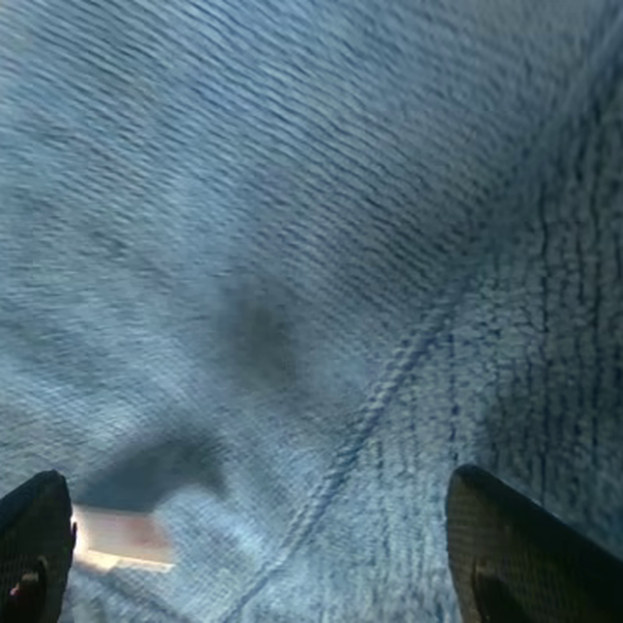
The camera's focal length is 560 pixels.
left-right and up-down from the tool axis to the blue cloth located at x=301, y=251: right by 11 mm, up by 34 mm
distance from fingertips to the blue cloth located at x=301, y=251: 52 mm
